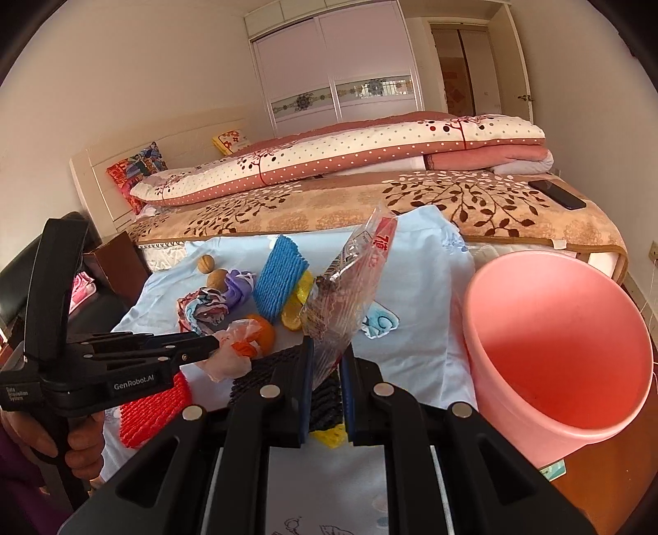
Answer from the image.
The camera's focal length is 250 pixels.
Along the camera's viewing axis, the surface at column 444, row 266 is 10.8 inches out.
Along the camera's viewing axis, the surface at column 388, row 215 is 5.1 inches out.
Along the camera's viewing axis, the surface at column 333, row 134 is 25.9 inches out.
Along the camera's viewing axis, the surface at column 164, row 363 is 4.5 inches out.
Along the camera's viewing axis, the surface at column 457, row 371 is 6.5 inches out.
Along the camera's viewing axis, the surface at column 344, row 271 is 4.8 inches out.
